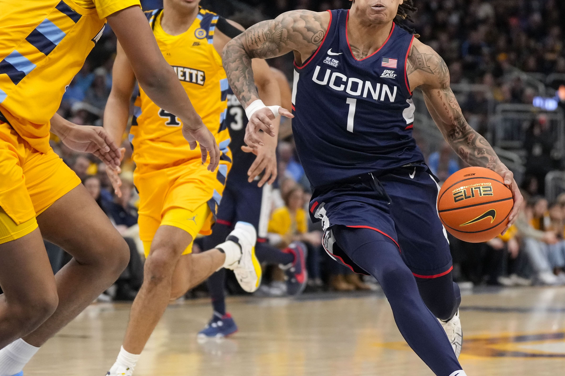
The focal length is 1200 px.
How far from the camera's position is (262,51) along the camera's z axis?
527 cm

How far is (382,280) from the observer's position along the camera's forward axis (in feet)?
15.1

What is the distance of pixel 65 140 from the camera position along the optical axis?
477cm

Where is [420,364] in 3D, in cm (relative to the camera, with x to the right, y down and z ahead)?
(83, 106, 732)

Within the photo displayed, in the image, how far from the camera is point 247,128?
497cm

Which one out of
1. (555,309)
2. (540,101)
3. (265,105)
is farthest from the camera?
(540,101)

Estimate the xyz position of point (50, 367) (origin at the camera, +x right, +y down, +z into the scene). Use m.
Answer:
(-1.34, 1.04, 6.94)

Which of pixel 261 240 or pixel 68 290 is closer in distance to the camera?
pixel 68 290

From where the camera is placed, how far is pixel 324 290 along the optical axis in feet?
51.6

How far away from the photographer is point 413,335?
4486mm

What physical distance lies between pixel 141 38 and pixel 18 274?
35.7 inches

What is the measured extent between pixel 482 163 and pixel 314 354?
2.86 m

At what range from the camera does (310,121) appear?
5266 mm

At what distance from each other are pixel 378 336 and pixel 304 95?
4.27 meters

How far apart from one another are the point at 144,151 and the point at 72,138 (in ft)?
7.20

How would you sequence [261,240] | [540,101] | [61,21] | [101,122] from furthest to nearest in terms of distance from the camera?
[540,101]
[101,122]
[261,240]
[61,21]

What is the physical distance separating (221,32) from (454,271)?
36.3ft

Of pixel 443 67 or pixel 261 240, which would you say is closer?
pixel 443 67

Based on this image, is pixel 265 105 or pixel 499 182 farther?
pixel 265 105

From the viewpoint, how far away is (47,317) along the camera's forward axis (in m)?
4.19

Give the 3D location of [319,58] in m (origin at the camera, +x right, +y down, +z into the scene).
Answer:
(0.16, -0.57, 5.24)

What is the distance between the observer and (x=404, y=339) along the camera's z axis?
24.3 ft

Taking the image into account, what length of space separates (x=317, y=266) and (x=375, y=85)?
10.5 meters
